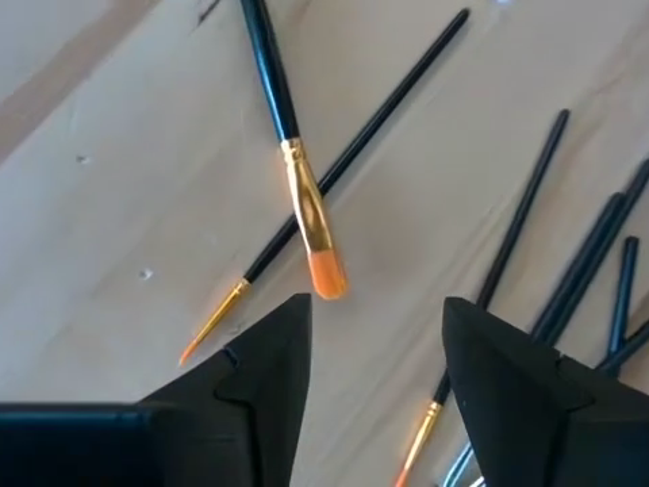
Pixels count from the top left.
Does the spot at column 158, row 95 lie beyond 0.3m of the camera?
nope
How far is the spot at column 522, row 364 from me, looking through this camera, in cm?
7cm
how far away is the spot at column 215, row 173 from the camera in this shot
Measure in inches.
6in
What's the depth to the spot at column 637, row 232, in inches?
7in
